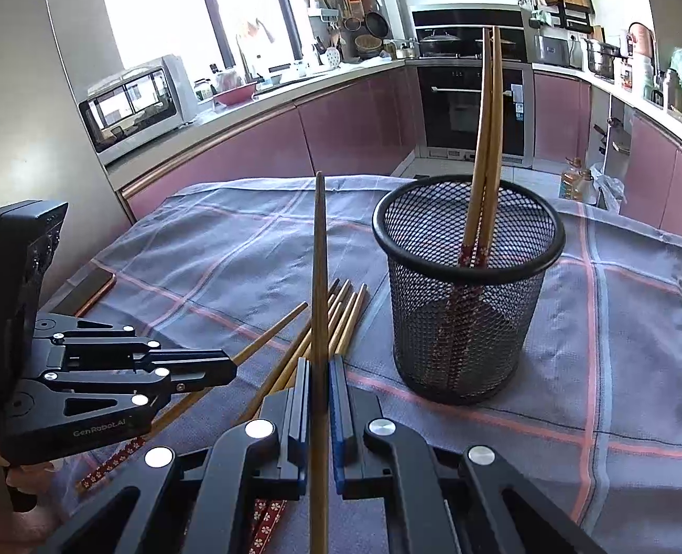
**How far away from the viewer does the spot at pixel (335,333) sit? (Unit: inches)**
approx. 8.7in

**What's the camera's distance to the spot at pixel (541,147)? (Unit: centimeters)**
approx. 186.5cm

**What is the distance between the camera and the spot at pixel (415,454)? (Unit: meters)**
approx. 0.070m

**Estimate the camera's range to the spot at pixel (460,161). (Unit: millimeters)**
approx. 2246mm

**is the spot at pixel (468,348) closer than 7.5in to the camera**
yes

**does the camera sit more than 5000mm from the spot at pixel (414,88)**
no

